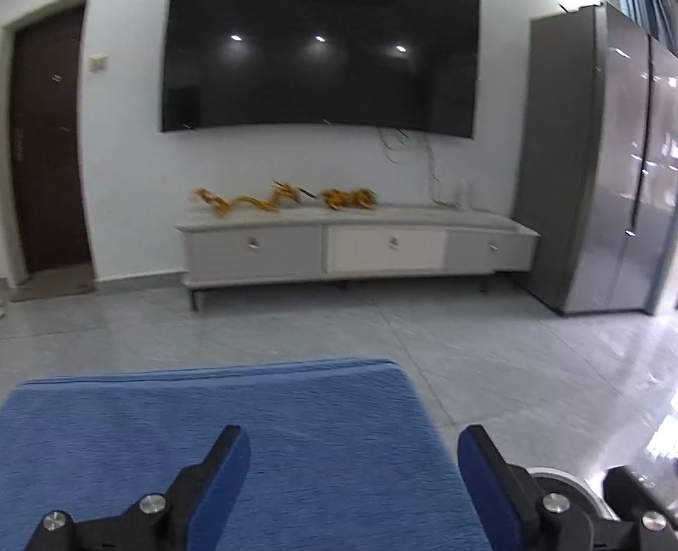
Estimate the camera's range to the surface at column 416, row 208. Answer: 1.91 meters
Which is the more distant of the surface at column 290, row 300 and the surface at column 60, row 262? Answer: The surface at column 60, row 262
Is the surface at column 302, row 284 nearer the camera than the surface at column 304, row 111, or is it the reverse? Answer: The surface at column 304, row 111
